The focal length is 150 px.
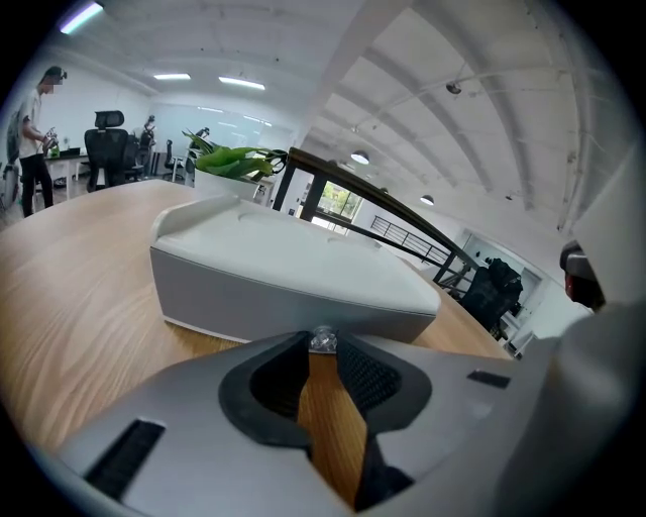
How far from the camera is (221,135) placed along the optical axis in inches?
127.76

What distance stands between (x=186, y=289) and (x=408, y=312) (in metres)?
0.168

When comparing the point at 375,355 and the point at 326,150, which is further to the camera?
the point at 326,150

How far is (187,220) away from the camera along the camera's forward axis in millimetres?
81

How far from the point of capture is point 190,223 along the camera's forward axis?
84 millimetres

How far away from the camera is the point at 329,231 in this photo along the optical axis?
22.0 cm

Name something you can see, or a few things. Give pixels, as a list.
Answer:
- small clear knob (321, 341)

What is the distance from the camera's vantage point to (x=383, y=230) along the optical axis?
6545 mm

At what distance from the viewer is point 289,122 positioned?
3810 millimetres

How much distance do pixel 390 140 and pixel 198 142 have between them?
5.930 metres

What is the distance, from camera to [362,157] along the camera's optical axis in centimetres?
370.6

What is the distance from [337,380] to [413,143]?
603.6 centimetres

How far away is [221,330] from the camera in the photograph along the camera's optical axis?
96mm

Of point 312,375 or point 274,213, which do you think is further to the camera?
point 274,213

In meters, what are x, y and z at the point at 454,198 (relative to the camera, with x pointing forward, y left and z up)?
(4.784, -5.330, 2.427)

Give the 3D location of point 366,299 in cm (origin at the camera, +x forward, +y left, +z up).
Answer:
(10.6, -3.2, -3.0)

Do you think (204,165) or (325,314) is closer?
(325,314)

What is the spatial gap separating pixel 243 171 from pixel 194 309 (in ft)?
0.648
